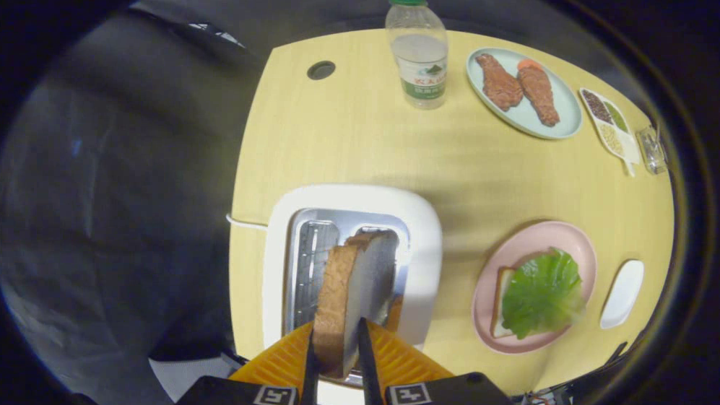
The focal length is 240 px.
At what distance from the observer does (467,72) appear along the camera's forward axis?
27.9cm

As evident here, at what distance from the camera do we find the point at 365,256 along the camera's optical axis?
0.119m

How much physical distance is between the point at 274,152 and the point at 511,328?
47.1 centimetres

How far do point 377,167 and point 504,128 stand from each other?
0.208 metres

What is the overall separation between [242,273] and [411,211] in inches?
13.75

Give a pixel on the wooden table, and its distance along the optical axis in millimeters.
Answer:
[380,143], 335 millimeters

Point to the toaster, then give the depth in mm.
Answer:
(422, 251), 137 mm

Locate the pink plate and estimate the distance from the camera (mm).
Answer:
(526, 248), 248 mm

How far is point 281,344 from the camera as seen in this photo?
3.69 inches

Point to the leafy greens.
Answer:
(541, 293)

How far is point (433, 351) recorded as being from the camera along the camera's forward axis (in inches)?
10.42

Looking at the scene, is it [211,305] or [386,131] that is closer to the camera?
[386,131]

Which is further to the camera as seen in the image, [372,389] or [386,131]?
[386,131]

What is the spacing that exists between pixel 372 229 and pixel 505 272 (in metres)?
0.214

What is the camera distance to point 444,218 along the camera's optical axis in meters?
0.296

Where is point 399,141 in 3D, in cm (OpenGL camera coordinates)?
(5.7, 10.2, -32.8)

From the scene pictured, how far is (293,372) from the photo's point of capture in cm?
7.0

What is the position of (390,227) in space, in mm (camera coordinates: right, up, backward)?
(19, -18, -147)

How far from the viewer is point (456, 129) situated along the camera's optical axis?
30.9 centimetres

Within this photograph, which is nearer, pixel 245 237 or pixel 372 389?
pixel 372 389

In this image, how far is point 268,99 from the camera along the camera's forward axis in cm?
41.0
